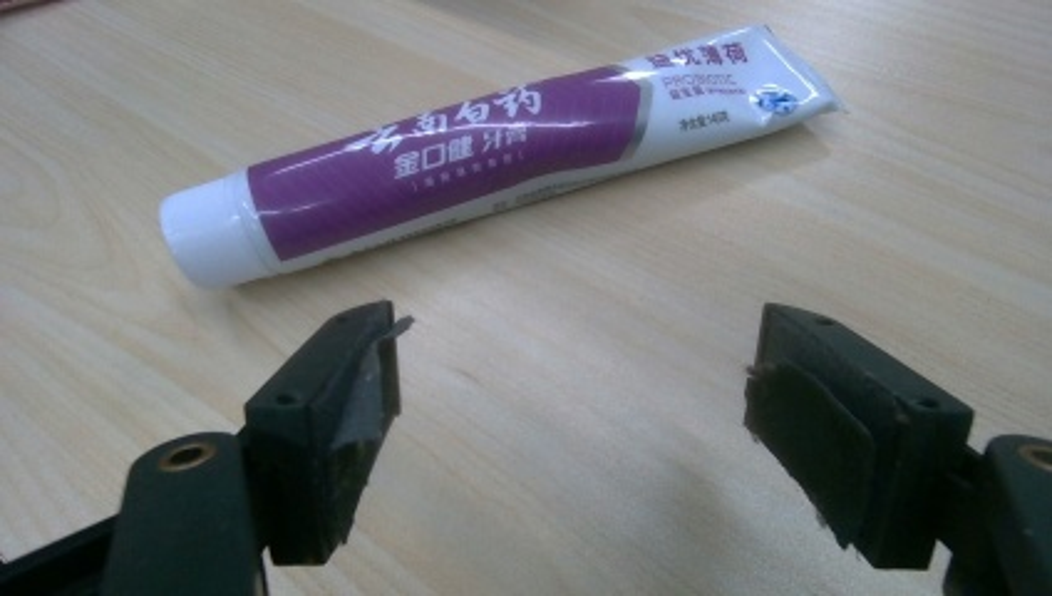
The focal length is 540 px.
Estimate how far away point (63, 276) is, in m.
0.167
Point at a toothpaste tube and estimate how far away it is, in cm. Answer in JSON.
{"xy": [494, 152], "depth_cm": 14.4}
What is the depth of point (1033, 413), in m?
0.127
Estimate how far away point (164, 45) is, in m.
0.223
